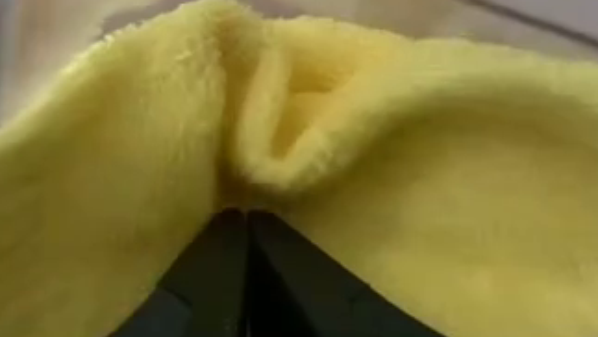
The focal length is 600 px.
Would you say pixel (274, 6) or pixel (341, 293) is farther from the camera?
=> pixel (274, 6)
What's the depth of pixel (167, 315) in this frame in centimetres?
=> 6.7
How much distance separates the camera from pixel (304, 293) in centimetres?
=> 7.5
